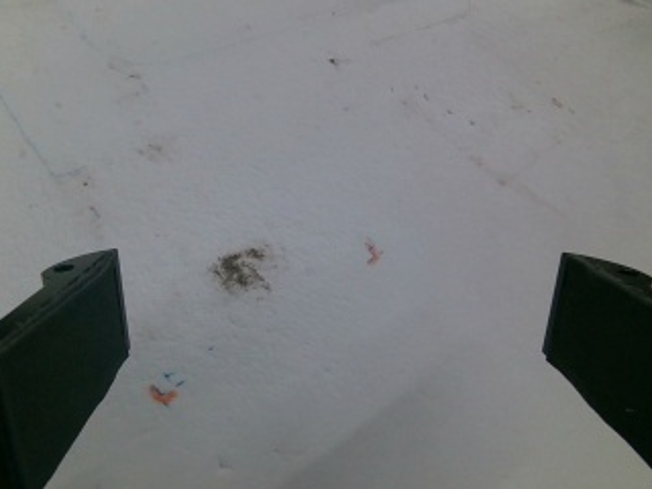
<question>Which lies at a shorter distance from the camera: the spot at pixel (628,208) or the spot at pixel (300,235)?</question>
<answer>the spot at pixel (300,235)</answer>
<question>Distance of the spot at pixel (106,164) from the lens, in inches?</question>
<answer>7.3 inches</answer>
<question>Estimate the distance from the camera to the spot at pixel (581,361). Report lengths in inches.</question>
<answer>3.7 inches</answer>
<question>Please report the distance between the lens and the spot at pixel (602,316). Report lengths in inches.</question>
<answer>3.5 inches</answer>
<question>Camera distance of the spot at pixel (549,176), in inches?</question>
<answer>9.8 inches</answer>
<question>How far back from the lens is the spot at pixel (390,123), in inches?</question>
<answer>9.6 inches</answer>
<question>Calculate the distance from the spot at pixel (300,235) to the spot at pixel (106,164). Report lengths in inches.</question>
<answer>3.5 inches</answer>
